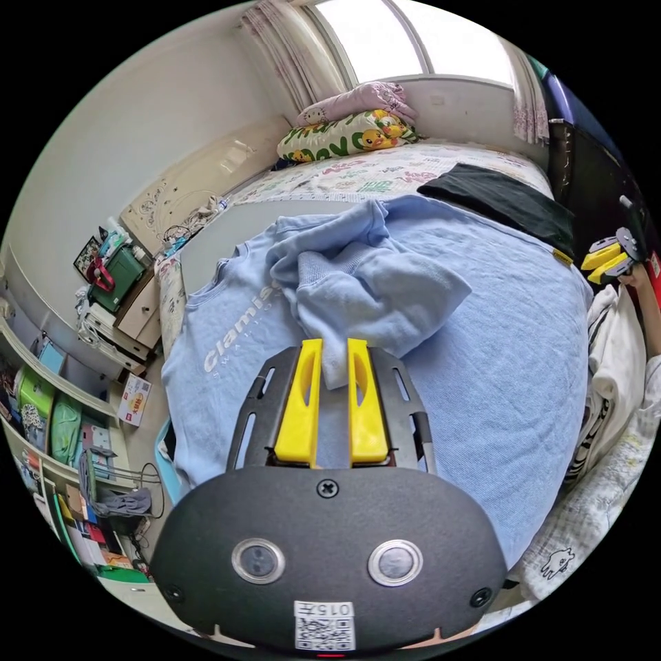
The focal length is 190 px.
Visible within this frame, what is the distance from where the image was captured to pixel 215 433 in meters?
0.268

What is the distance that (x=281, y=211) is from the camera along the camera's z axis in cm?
70.5

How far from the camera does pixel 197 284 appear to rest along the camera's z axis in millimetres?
611

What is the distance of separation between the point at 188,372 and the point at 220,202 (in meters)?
1.871

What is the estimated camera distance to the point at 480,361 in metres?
0.193

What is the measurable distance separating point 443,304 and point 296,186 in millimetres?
1211

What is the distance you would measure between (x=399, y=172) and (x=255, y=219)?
2.267 ft

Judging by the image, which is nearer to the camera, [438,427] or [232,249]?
[438,427]

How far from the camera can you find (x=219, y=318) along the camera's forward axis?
42.2cm

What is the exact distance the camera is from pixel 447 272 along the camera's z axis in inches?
7.59

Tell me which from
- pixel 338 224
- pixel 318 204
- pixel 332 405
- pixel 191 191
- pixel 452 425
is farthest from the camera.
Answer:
pixel 191 191

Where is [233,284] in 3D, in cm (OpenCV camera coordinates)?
(-26.8, -14.0, 47.4)

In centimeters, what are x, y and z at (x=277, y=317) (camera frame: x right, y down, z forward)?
(-10.1, -3.4, 34.9)

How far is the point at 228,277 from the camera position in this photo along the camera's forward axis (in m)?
0.494

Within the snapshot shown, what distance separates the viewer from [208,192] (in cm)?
168.5

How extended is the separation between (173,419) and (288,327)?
0.375m

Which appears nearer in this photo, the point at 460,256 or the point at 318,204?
the point at 460,256

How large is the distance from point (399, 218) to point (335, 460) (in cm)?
48.0

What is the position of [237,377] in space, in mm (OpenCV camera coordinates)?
(-165, 72, 309)

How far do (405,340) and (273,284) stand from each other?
0.313 metres

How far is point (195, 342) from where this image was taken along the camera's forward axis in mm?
419

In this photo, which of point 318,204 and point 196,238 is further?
point 196,238

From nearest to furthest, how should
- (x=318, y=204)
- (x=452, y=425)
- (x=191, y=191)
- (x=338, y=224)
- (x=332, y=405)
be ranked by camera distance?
(x=452, y=425) → (x=332, y=405) → (x=338, y=224) → (x=318, y=204) → (x=191, y=191)
